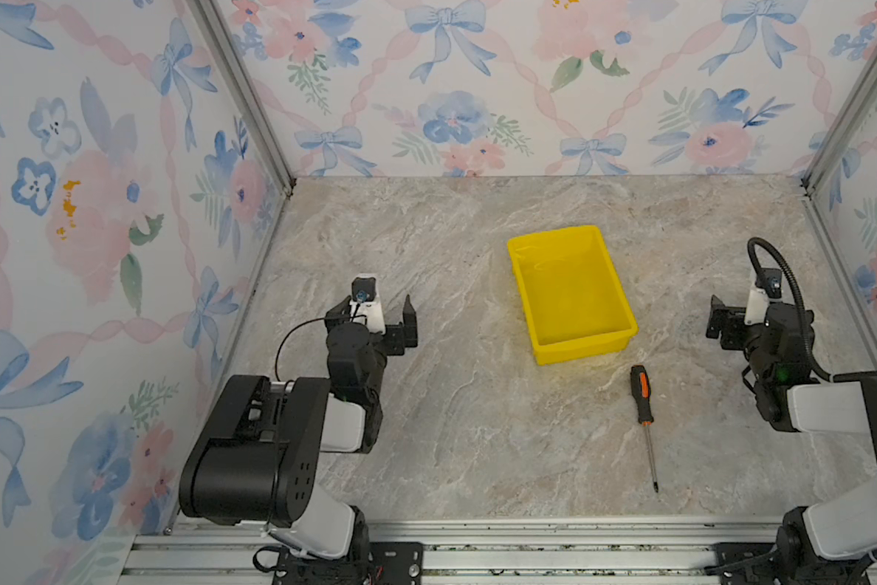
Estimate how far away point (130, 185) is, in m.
0.762
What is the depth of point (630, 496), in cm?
82.1
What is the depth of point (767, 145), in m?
1.191
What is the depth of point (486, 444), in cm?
87.1
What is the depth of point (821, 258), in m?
1.102
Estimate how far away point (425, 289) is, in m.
1.050
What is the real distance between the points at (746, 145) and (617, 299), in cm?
49.9
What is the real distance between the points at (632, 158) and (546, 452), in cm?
65.8
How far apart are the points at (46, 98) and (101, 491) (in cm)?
49.6
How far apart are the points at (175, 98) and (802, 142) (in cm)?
120.5
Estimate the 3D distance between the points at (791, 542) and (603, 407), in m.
0.317
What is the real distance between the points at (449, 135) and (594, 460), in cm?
69.8
